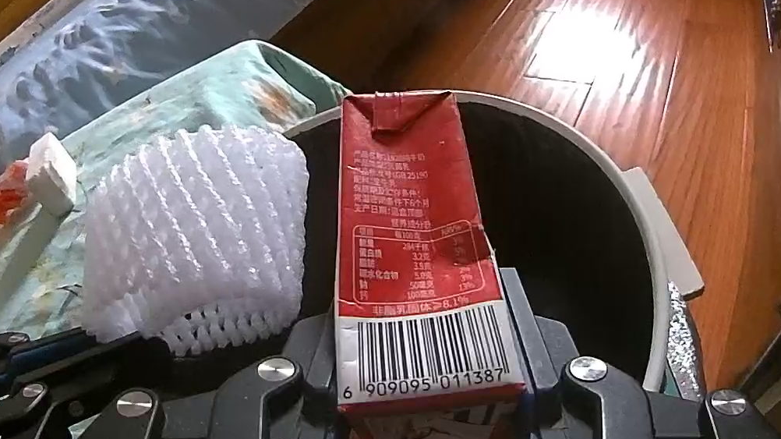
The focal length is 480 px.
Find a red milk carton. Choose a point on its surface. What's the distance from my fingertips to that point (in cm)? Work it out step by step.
Where the fingertips would meet: at (430, 288), depth: about 12.9 cm
Red milk carton: at (425, 336), depth: about 8.1 cm
Forward = object depth - fingertip depth = 8.1 - 12.9 = -4.8 cm
Right of the fingertips: about -0.1 cm
Down from the fingertips: about -0.5 cm
Distance = sqrt(forward^2 + right^2 + down^2) = sqrt((-4.8)^2 + (-0.1)^2 + (-0.5)^2) = 4.8 cm
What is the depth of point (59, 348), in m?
0.11
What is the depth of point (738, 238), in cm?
61.2
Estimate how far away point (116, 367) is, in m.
0.11
